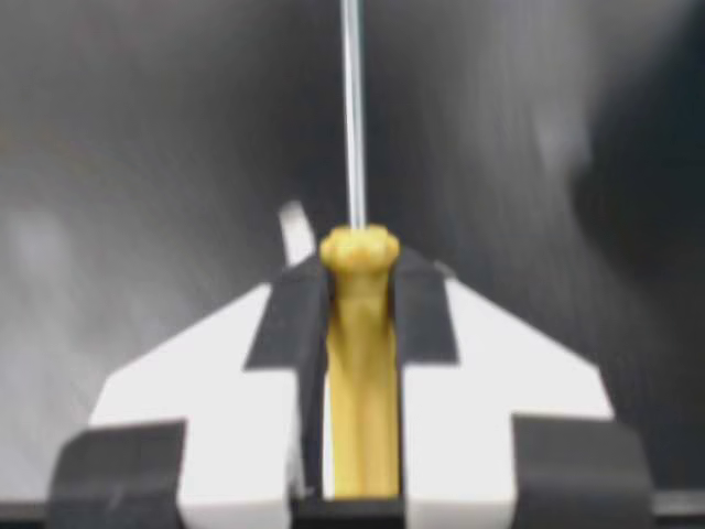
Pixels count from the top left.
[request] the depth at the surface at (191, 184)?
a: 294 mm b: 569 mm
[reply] a
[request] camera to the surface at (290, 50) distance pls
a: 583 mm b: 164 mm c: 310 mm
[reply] c
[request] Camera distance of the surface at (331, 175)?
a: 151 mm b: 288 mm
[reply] b
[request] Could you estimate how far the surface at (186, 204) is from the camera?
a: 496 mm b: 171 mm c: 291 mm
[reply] c
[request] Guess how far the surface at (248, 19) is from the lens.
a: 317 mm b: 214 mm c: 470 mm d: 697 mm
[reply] a
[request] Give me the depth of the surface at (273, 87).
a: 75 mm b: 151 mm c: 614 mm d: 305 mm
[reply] d
